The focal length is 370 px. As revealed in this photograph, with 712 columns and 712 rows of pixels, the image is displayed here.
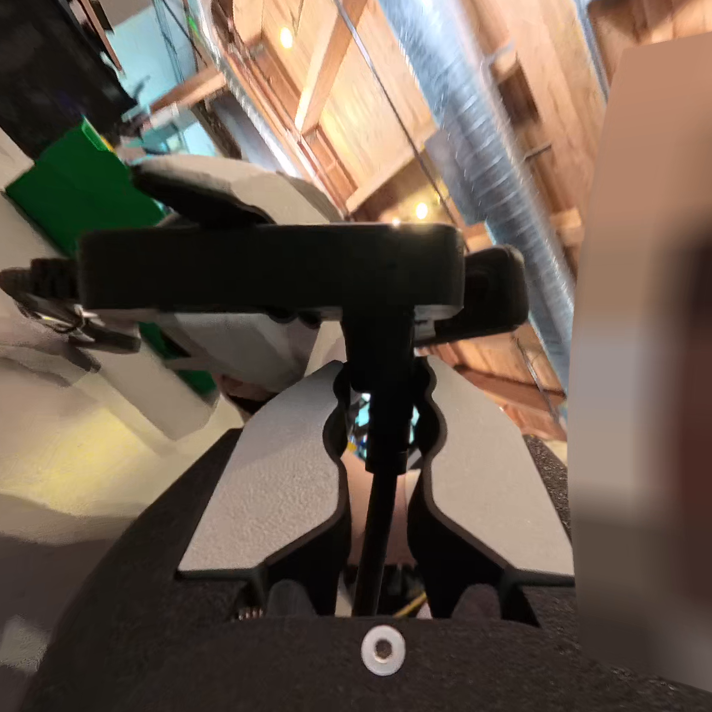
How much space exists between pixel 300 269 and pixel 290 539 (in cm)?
6.7

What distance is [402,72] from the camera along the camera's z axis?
145.77 inches

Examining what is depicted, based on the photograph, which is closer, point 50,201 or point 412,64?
point 50,201

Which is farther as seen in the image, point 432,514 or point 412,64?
point 412,64

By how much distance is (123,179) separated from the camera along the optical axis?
1.354 ft

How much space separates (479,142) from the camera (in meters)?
2.49

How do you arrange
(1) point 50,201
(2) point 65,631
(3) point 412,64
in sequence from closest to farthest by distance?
(2) point 65,631
(1) point 50,201
(3) point 412,64

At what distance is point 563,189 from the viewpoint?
305.5cm

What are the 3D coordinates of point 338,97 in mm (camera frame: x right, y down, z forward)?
(-173, -3213, 5101)

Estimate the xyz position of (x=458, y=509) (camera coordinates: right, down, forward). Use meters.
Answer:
(0.021, 0.031, 0.069)

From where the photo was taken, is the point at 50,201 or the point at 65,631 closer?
the point at 65,631

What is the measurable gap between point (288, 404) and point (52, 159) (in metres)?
0.45

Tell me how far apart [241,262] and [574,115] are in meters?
2.79

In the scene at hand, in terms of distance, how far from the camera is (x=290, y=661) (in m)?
0.04

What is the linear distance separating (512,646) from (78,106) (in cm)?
178.3

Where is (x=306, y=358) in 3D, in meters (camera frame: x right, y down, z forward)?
(-0.017, 0.002, 0.135)

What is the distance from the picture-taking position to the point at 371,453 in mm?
126

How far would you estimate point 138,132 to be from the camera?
4993mm

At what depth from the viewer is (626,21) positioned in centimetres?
211.0

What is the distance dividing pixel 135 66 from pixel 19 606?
6.79 meters

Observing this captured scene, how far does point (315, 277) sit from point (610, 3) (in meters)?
3.04

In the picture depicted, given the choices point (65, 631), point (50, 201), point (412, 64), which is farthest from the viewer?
point (412, 64)

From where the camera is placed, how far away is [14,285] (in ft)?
0.59
